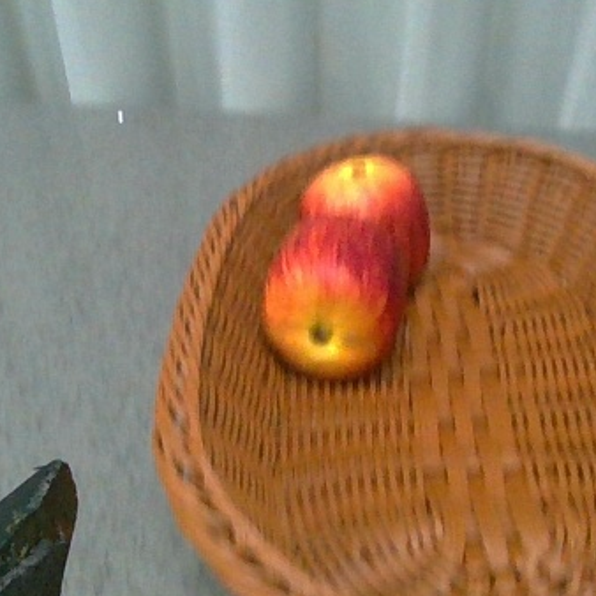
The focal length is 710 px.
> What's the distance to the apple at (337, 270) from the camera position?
approx. 29.5 centimeters
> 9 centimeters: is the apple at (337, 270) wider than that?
no
